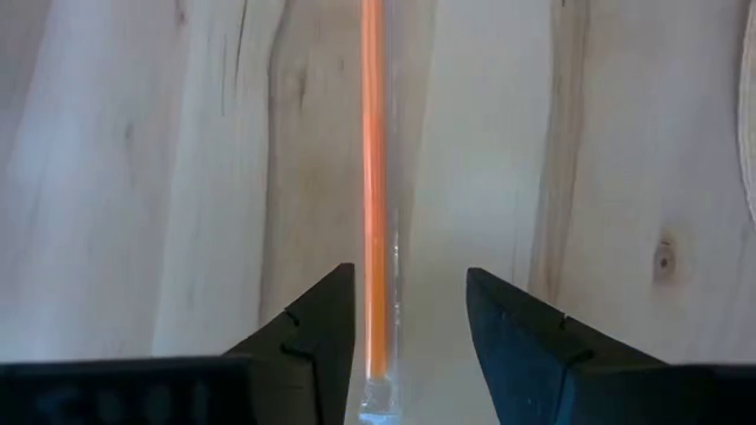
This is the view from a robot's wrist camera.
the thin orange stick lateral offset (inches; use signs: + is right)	-0.5
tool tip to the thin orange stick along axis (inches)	1.6
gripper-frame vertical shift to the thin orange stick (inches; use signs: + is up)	1.6
